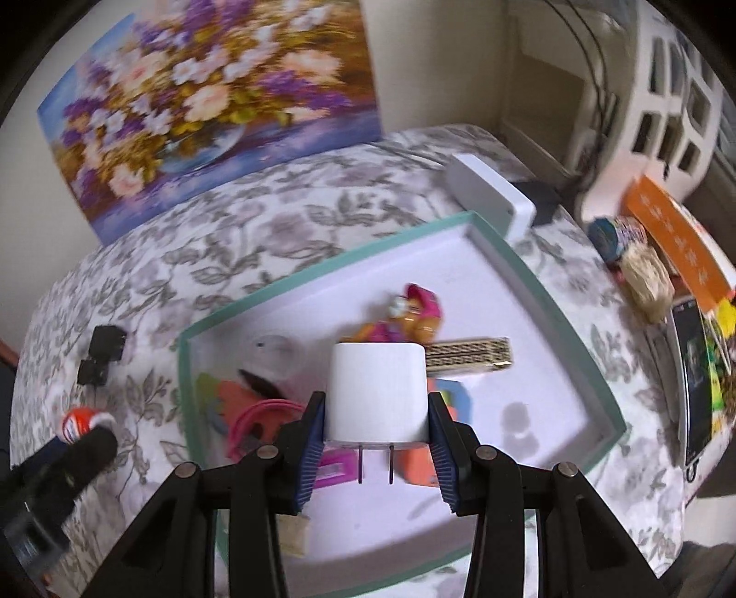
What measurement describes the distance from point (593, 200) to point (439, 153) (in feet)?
0.722

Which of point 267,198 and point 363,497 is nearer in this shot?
point 363,497

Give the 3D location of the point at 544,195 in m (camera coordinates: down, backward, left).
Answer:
(-0.135, -0.235, -0.181)

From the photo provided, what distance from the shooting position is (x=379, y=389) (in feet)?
0.345

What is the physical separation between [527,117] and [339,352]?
0.606m

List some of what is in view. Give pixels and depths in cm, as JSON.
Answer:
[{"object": "tray", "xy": [483, 284], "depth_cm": 23.0}, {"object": "white plug", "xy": [376, 391], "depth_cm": 10.5}]

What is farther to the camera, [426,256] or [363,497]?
[426,256]

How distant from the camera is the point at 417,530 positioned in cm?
14.7

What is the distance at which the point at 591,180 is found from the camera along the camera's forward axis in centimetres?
21.9

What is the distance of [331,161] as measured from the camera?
353 mm

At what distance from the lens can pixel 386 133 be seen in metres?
0.383

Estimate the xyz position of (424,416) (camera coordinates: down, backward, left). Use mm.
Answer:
(35, -102, -20)

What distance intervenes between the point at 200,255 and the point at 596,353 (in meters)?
0.432

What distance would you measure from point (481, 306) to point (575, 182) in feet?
0.749

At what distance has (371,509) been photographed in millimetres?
158

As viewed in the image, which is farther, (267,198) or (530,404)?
(267,198)

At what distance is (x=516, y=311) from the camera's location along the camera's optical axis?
0.214 m

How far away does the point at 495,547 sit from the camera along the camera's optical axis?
41 millimetres
